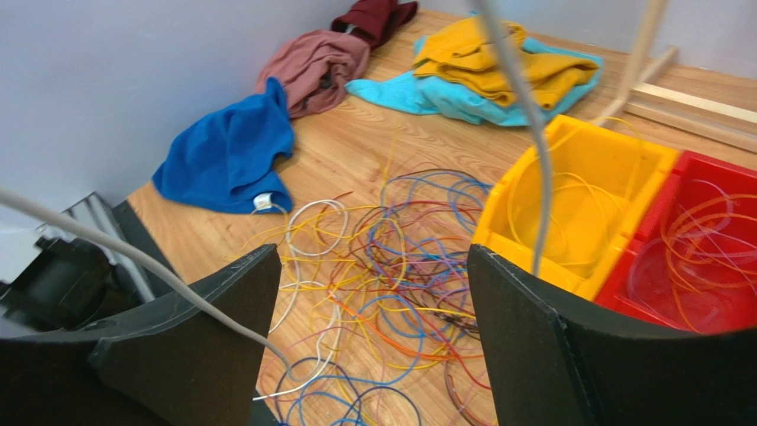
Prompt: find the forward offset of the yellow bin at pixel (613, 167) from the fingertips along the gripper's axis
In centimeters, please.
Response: 21.6 centimeters

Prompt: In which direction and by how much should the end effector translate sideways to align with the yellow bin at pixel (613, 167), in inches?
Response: Right by 10.2 inches

